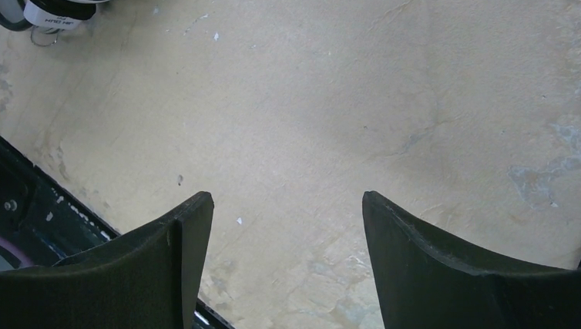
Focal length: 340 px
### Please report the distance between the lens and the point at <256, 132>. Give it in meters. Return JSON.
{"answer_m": 0.291}

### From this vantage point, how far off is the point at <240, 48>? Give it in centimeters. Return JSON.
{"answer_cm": 28.7}

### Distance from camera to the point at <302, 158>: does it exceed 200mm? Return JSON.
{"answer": true}

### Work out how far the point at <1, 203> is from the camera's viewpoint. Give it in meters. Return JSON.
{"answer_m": 0.404}

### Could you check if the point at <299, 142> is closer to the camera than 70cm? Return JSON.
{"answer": true}

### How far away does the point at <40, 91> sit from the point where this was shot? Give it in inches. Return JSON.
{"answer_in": 14.9}

